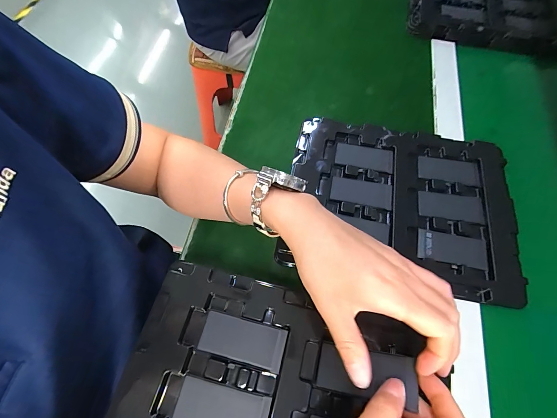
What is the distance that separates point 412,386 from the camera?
0.720 ft

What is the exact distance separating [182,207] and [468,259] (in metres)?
0.334

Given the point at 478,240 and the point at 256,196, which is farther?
the point at 478,240

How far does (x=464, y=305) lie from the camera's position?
31.8 centimetres

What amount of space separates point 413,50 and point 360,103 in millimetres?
165

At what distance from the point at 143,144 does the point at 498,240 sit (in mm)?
423

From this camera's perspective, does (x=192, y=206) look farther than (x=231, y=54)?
No

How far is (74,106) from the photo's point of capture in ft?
0.763

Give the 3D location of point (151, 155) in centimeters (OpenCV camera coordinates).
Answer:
(-14.1, -5.9, 32.2)

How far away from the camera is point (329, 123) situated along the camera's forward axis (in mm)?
408

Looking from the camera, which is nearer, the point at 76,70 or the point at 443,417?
the point at 443,417

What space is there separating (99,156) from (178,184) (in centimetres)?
8.0

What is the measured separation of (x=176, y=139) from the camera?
33.5cm

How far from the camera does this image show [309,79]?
0.468m

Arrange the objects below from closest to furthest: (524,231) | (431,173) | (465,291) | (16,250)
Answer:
1. (16,250)
2. (465,291)
3. (431,173)
4. (524,231)

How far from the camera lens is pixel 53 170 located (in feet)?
0.646

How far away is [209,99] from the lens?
1009mm

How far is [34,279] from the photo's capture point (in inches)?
7.11

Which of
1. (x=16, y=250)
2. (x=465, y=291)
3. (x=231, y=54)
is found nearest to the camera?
(x=16, y=250)

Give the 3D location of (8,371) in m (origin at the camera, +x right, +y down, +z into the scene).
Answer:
(-0.159, 0.096, 0.171)

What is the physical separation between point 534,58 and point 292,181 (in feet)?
1.734

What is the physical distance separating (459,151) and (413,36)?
0.252 meters

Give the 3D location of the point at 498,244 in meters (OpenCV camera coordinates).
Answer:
(0.259, 0.042, 0.339)
